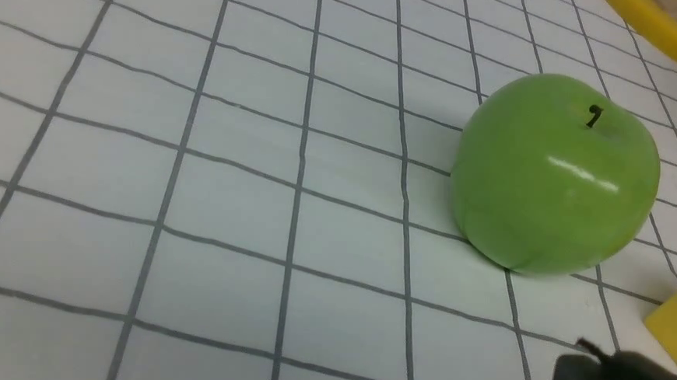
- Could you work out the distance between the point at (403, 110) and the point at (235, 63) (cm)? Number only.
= 8.5
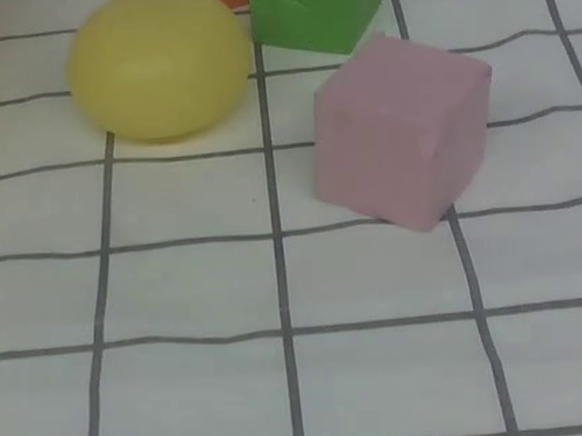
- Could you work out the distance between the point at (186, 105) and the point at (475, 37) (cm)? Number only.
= 9.7
